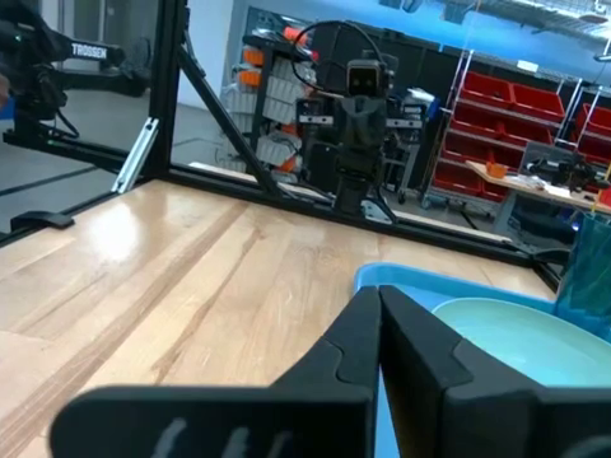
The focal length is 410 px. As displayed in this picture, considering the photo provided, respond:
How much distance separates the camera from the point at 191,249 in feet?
1.73

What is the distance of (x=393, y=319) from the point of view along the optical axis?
0.08 m

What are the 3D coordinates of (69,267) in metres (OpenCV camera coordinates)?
(-0.239, 0.040, 0.434)

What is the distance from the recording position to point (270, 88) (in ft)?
8.08

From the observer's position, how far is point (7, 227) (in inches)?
19.09

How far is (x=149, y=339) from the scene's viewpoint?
1.172 ft

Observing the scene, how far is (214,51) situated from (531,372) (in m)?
4.89

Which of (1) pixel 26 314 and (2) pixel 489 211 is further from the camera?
(2) pixel 489 211

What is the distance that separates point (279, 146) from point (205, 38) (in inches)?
105.43

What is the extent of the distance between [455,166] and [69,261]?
358.5cm

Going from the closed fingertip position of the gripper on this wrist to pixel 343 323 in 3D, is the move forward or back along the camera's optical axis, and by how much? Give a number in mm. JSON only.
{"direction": "back", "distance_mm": 27}

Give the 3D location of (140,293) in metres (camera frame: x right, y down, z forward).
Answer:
(-0.162, 0.063, 0.416)

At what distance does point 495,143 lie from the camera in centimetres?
350.1

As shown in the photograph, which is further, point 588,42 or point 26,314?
point 588,42

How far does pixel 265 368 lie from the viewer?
0.35 metres

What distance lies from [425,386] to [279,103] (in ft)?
8.44

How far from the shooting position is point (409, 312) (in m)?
0.09

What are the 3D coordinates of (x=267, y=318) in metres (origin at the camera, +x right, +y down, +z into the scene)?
(-0.037, 0.091, 0.419)

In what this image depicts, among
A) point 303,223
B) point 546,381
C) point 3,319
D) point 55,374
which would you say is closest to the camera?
point 55,374

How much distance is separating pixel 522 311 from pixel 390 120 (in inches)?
12.03

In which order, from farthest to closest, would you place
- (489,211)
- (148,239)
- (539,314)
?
(489,211) → (148,239) → (539,314)

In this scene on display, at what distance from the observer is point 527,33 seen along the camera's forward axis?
384.4cm

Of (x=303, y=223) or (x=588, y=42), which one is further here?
(x=588, y=42)

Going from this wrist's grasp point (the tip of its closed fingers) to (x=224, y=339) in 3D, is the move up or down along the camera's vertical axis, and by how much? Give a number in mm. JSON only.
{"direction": "down", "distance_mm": 81}

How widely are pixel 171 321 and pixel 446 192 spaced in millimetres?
3540

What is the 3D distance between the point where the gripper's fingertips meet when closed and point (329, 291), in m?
0.39

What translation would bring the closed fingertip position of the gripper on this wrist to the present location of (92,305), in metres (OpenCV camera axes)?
(-0.210, 0.051, 0.275)
